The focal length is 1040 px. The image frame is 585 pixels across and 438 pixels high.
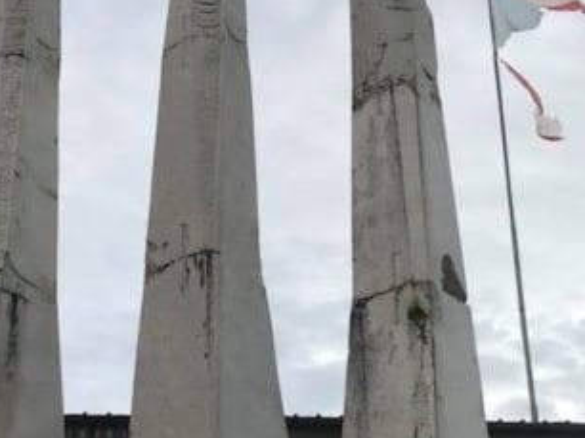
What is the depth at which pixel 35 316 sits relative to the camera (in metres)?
13.9

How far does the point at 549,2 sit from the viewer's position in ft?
80.6

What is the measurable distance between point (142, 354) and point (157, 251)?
1.51 m

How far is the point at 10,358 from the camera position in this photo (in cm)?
1330

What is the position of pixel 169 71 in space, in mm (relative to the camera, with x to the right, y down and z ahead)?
(-1843, -2169, 15683)

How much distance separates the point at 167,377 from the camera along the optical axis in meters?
13.5

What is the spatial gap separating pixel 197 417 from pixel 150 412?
726mm

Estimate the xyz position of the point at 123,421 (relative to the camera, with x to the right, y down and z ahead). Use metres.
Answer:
(-2.45, 2.92, 14.71)

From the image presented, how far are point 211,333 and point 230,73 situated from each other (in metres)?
4.15

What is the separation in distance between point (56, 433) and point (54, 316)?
5.57ft

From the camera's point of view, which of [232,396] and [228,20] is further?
[228,20]

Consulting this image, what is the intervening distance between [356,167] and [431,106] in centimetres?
144

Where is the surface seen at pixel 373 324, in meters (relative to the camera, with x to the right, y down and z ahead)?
(1.08, 1.41, 13.80)

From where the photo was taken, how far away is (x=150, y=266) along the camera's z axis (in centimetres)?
1447

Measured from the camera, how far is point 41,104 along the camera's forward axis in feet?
49.9

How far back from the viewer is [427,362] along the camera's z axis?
43.5 feet

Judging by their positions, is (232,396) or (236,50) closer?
(232,396)

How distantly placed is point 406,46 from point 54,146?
5349 millimetres

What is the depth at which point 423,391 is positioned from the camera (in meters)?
13.1

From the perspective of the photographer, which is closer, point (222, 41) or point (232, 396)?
point (232, 396)

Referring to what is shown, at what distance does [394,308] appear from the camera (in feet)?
45.0
